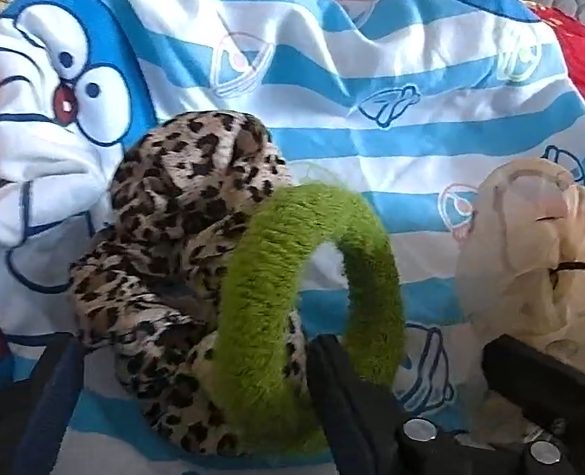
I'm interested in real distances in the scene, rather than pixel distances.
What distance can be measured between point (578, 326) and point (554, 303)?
0.036 feet

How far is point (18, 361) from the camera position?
0.119 m

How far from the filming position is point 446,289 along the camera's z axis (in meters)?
0.179

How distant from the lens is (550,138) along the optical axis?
8.76 inches

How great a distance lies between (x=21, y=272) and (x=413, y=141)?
19.5cm

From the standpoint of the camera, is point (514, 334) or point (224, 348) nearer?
point (224, 348)

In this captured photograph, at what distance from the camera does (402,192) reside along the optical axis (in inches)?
8.16

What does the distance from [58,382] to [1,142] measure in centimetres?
7.9

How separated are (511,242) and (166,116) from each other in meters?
0.152

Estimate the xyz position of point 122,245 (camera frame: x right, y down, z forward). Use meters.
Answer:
(-0.053, 0.003, 0.133)

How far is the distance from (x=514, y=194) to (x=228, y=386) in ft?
0.359

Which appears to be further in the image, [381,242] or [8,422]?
[381,242]

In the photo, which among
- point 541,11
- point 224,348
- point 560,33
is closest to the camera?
point 224,348

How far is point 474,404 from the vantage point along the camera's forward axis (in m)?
0.144

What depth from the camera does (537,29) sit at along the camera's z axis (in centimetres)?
20.0

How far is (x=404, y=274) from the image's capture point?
0.590ft

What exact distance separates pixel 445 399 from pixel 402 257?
0.061m

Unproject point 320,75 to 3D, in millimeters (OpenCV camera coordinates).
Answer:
(15, -75, 202)

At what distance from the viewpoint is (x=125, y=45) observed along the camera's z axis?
0.542ft

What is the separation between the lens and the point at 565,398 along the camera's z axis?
0.328 ft

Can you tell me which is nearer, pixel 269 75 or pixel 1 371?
pixel 1 371

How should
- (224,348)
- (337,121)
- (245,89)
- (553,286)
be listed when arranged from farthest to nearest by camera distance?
(337,121) > (245,89) > (553,286) > (224,348)

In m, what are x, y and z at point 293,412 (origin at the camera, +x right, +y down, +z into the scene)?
(0.001, 0.044, 0.108)
